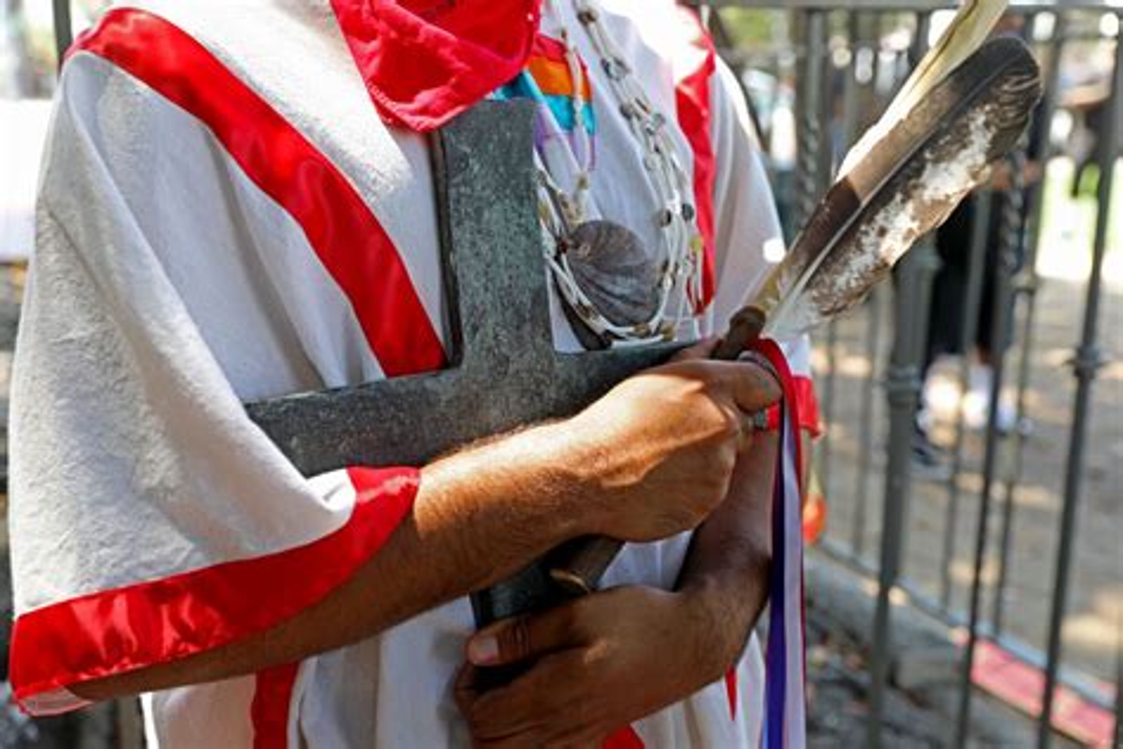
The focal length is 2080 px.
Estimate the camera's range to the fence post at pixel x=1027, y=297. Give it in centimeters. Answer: 283.8 centimeters
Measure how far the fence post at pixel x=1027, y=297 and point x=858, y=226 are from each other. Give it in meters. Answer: 1.662 meters
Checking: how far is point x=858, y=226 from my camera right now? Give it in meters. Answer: 1.241 meters
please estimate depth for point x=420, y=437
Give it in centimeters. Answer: 114.0 centimeters
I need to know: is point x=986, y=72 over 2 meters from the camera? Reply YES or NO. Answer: NO
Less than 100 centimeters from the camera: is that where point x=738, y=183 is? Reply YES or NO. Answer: NO
